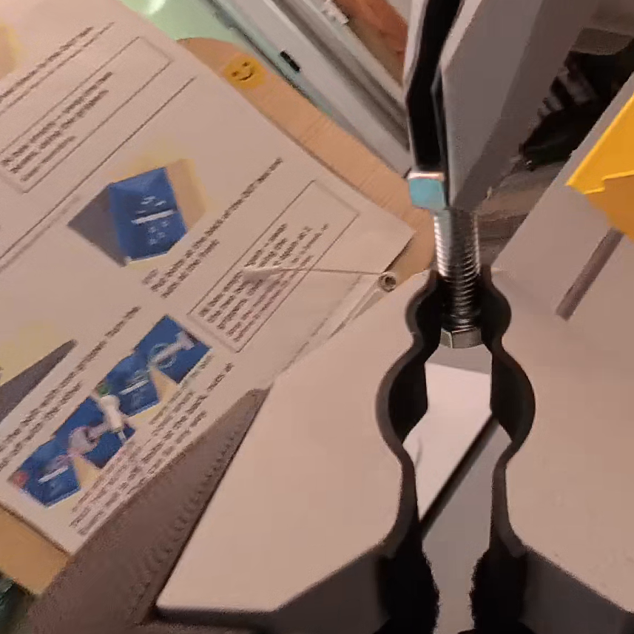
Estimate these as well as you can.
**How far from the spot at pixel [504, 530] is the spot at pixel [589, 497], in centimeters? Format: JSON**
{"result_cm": 1.2}

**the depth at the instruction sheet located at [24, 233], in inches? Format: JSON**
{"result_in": 16.5}

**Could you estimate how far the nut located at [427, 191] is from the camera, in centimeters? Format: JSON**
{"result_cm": 12.2}

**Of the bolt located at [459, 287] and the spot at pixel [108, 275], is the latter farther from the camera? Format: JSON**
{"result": true}

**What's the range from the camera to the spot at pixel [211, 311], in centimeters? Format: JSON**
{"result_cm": 41.1}

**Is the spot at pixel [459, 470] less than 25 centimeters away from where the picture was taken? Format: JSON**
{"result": false}

